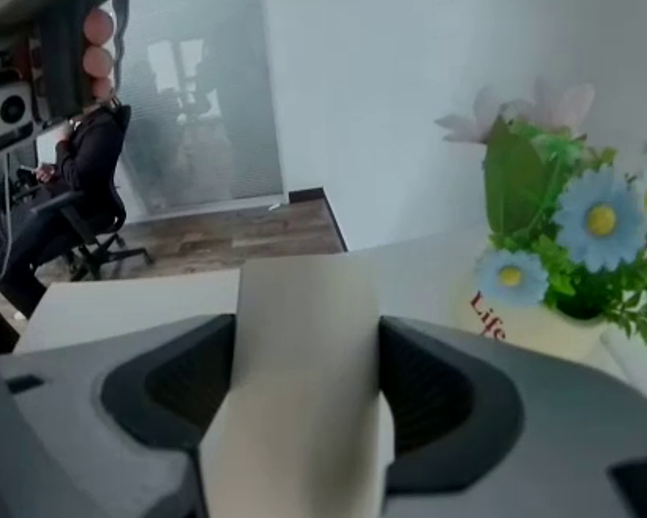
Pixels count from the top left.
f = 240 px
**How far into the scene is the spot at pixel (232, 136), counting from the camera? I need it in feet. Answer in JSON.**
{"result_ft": 4.7}

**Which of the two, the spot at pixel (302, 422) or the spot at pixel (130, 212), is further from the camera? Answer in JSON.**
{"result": "spot at pixel (130, 212)"}

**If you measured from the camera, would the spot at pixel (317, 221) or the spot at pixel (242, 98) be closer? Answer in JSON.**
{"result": "spot at pixel (242, 98)"}

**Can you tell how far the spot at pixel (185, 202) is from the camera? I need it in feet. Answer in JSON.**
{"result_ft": 5.7}

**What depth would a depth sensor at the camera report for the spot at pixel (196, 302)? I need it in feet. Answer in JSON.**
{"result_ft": 1.0}

